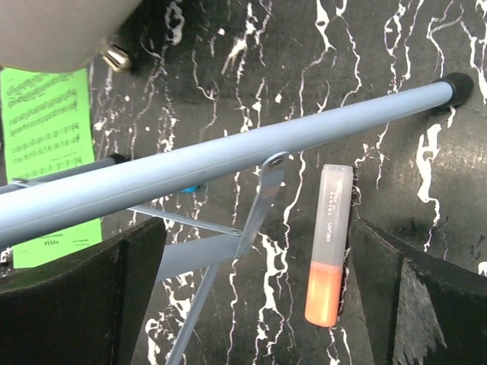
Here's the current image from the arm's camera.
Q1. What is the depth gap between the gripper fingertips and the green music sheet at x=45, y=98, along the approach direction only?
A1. Estimated 29.3 centimetres.

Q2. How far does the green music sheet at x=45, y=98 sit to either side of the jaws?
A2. It comes to 29.4 centimetres to the left.

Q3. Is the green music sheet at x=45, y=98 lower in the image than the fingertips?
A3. No.

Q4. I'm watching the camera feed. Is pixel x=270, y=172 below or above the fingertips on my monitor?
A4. In the photo, pixel x=270, y=172 is above the fingertips.

